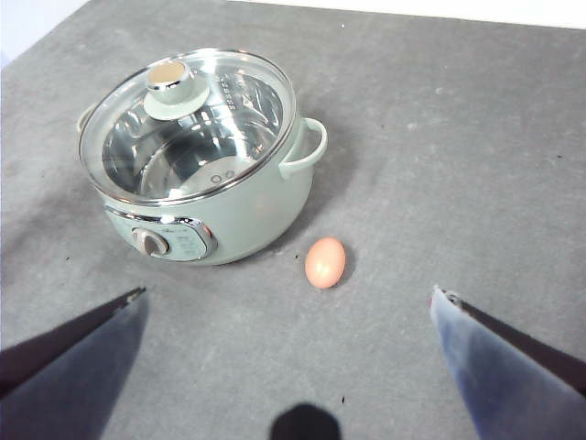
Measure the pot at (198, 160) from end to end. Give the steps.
Real span ~ 23.9 cm
Endpoints: (113, 224), (292, 90)
Span in the image = sqrt((292 - 113)**2 + (224 - 90)**2) = 224 px
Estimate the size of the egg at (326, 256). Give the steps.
Real span ~ 5.7 cm
Endpoints: (317, 287), (333, 237)
Span in the image = sqrt((333 - 317)**2 + (287 - 237)**2) = 52 px
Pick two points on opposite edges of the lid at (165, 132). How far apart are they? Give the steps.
Real span ~ 23.9 cm
Endpoints: (80, 155), (294, 99)
Span in the image = sqrt((294 - 80)**2 + (155 - 99)**2) = 221 px
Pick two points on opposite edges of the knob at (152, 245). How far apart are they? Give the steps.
Real span ~ 3.6 cm
Endpoints: (133, 235), (166, 252)
Span in the image = sqrt((166 - 133)**2 + (252 - 235)**2) = 37 px
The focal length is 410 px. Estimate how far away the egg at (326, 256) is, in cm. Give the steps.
Depth = focal length * real span / span in the image = 410 * 5.7 / 52 = 44.9 cm
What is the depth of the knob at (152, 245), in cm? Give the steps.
Depth = focal length * real span / span in the image = 410 * 3.6 / 37 = 39.9 cm
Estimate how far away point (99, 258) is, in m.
0.524
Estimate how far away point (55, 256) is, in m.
0.537
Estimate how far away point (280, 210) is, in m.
0.450
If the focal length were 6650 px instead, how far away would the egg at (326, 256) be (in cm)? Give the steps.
Depth = focal length * real span / span in the image = 6650 * 5.7 / 52 = 728.9 cm
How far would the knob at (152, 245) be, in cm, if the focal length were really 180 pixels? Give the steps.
Depth = focal length * real span / span in the image = 180 * 3.6 / 37 = 17.5 cm
